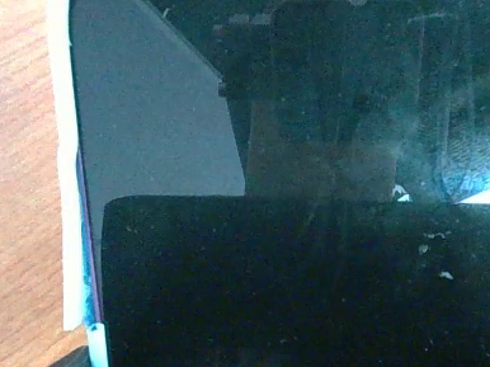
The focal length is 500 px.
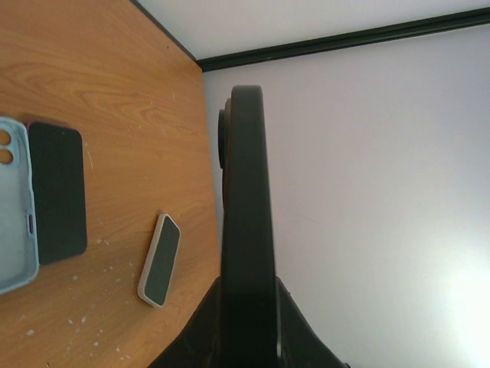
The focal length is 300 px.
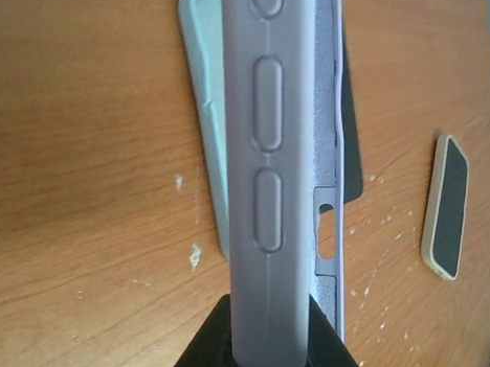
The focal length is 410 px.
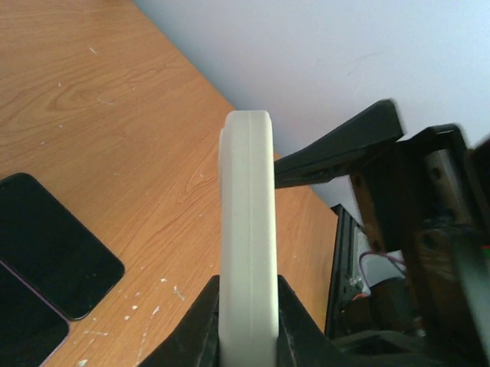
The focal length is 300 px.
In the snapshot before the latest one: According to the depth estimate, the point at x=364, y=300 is 32.1 cm from the camera.
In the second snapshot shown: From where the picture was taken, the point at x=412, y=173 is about 79.1 cm away.
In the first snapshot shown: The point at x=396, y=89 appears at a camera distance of 7.2 cm.
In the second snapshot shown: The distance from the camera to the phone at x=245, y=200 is 7.4 cm.
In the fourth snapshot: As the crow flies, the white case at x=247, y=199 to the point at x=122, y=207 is 32.8 cm.
